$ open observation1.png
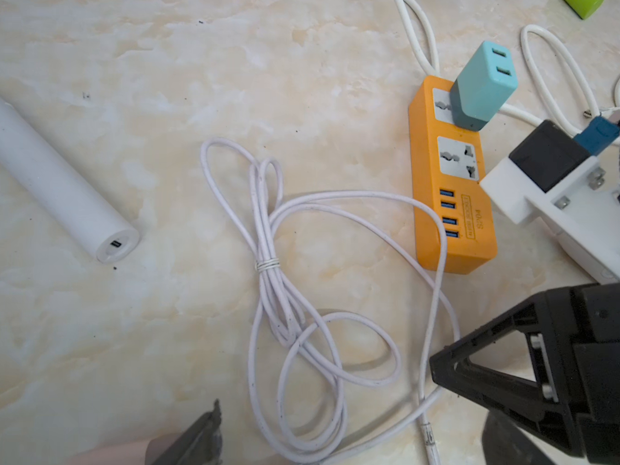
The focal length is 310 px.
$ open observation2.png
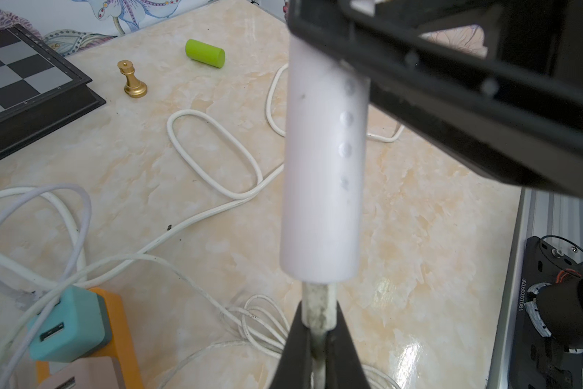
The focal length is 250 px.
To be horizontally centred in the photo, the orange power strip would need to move right.
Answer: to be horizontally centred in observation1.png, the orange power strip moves left.
